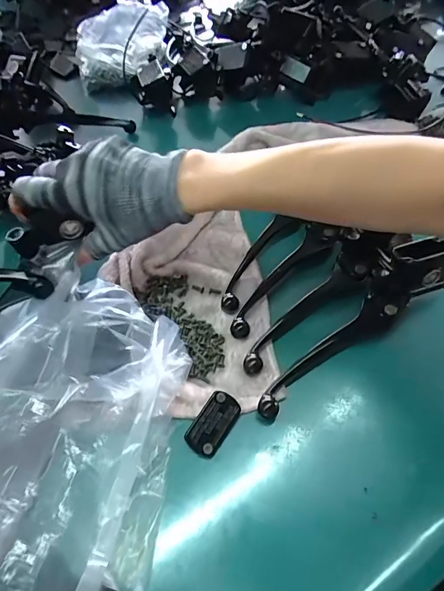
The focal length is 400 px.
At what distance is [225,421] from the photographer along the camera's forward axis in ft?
1.089

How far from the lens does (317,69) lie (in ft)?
1.900

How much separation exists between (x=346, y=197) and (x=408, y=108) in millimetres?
370

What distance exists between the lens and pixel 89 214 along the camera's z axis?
296 mm

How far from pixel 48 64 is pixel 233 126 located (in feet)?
1.131

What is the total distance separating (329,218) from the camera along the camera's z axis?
29.6 cm

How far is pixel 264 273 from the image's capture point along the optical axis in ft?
1.396

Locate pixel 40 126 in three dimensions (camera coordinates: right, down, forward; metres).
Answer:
(-0.265, -0.246, 0.560)

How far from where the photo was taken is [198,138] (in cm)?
65.6

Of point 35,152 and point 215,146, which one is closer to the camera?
point 35,152

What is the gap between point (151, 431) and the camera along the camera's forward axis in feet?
1.072

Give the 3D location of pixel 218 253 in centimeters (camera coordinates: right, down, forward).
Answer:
(-0.5, -4.7, 44.1)

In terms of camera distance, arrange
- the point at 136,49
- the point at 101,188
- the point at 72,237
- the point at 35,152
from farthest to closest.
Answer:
the point at 136,49, the point at 35,152, the point at 72,237, the point at 101,188

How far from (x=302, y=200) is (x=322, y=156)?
0.033 m

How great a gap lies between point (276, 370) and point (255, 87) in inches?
18.15

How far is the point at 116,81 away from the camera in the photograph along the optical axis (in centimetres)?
62.8

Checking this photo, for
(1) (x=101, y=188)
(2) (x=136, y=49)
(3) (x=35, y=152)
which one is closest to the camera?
(1) (x=101, y=188)

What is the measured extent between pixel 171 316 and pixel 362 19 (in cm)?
57.8

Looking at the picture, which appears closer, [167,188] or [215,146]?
[167,188]

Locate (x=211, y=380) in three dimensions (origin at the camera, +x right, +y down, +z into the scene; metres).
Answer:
(-0.010, 0.077, 0.362)

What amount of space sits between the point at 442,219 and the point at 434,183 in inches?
1.11

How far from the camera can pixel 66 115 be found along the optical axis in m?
0.563

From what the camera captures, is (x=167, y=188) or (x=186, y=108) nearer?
(x=167, y=188)
